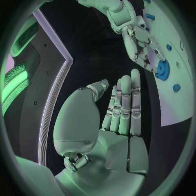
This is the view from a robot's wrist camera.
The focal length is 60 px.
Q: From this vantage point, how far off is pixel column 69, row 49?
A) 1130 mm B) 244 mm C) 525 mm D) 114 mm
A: A) 1130 mm
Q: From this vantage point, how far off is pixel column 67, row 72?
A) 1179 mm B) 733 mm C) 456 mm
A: A) 1179 mm
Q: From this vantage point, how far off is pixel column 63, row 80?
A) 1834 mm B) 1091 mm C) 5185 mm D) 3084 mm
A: B) 1091 mm
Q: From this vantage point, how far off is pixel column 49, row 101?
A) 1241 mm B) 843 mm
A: B) 843 mm
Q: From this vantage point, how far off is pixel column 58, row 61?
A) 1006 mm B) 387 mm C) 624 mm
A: A) 1006 mm
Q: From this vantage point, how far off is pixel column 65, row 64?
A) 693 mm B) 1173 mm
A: B) 1173 mm
